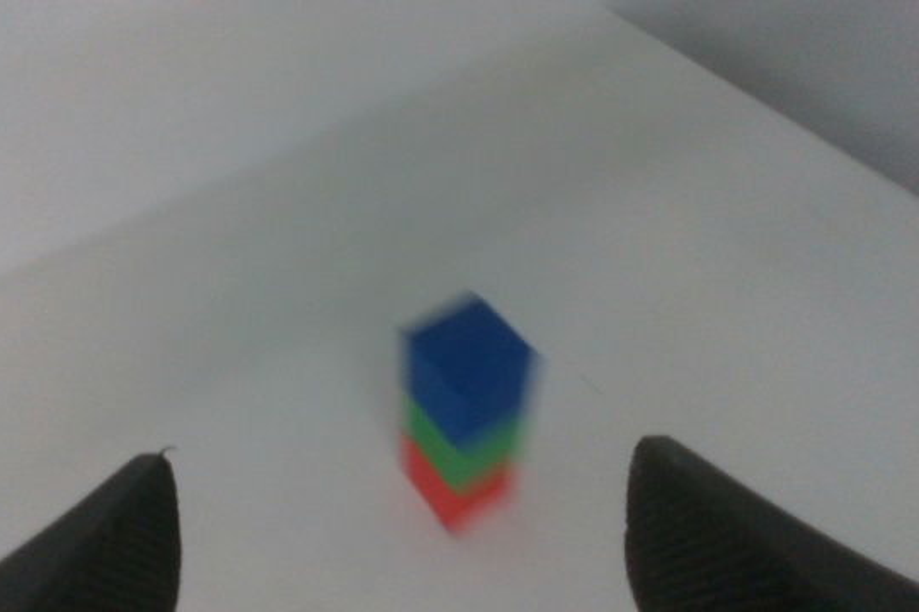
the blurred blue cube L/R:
right
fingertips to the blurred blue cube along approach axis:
25.6 cm
